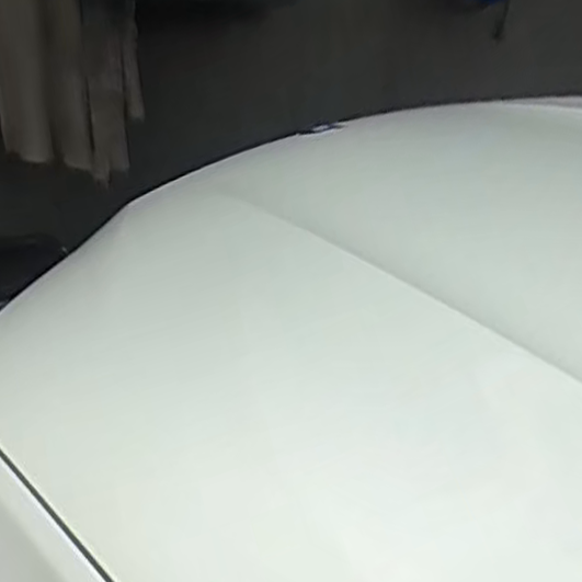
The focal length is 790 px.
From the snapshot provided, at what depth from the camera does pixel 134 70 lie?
132.5 centimetres

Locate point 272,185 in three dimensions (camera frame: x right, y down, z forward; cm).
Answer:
(-3.0, -17.0, 127.4)

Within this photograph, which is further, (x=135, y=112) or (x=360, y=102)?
(x=360, y=102)

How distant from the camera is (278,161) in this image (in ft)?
4.162

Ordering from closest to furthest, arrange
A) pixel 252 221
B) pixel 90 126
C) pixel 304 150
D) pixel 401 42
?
1. pixel 252 221
2. pixel 304 150
3. pixel 90 126
4. pixel 401 42

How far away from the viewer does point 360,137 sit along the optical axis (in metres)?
1.315

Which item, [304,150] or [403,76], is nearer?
[304,150]

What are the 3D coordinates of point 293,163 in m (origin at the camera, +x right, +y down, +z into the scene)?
(0.003, -0.206, 1.274)

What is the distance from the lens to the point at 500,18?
1.663m

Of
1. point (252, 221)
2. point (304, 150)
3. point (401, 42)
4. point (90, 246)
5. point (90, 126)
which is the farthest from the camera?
point (401, 42)

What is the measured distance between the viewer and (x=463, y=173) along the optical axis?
1.344 metres

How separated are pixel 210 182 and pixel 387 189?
30.4 cm

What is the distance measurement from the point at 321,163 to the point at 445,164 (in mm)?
215

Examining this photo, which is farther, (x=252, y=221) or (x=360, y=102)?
(x=360, y=102)

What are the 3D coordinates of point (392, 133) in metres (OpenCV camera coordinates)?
(0.169, -0.263, 1.318)

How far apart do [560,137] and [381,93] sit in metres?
0.451

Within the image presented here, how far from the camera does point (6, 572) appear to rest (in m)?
0.644

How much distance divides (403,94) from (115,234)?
0.850m

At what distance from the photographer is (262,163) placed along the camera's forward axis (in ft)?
4.133

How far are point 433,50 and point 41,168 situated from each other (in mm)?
835

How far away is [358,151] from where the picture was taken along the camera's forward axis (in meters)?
1.307

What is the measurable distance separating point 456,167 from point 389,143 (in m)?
0.122

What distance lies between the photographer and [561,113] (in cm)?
136.5
